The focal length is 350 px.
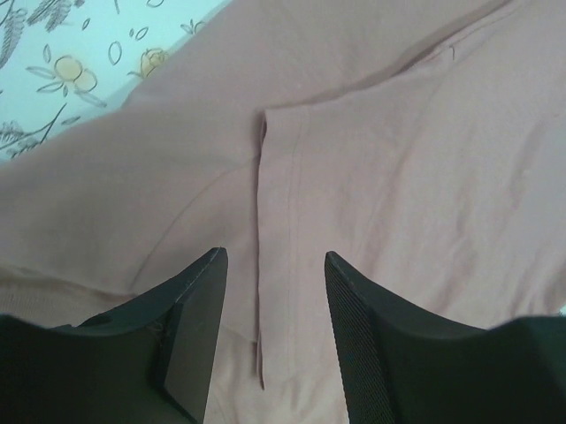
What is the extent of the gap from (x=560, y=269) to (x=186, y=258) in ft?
1.099

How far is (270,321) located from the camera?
0.223m

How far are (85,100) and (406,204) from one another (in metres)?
0.198

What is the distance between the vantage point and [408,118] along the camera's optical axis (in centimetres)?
21.9

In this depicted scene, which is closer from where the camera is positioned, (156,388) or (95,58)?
(156,388)

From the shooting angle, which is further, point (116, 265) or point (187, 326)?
point (116, 265)

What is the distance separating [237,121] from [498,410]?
6.64 inches

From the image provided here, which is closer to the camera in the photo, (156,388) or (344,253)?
(156,388)

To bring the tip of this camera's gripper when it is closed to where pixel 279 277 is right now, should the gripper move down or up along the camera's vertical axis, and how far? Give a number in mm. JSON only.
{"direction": "down", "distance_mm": 21}

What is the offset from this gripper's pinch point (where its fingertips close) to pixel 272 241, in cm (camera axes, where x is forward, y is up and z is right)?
(5.9, 0.2, -0.1)

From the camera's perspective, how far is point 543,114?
258 mm

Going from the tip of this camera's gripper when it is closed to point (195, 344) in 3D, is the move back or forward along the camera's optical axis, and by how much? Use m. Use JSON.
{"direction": "back", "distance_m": 0.052}

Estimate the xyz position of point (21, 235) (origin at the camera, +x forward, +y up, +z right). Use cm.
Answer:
(16.0, -0.9, -11.9)

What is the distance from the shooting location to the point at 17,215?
0.155m

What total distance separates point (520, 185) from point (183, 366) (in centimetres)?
28.9

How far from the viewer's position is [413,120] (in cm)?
22.1

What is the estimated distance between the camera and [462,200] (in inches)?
9.92

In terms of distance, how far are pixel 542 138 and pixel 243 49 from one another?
24.1 cm

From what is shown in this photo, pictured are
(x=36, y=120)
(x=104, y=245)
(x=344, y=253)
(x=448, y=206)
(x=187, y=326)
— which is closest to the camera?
(x=187, y=326)

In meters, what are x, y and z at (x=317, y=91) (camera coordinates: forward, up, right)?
(0.195, 0.070, 0.024)

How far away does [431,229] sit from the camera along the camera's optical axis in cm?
24.9

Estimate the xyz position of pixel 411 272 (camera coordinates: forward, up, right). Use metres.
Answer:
(0.253, -0.042, 0.099)

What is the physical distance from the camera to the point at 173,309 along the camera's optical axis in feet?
0.272

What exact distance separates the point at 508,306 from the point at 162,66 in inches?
12.99

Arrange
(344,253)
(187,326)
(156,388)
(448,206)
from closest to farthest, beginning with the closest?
(156,388), (187,326), (344,253), (448,206)

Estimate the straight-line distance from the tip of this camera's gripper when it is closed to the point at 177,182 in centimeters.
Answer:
6.9

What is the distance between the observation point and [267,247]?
0.209 meters
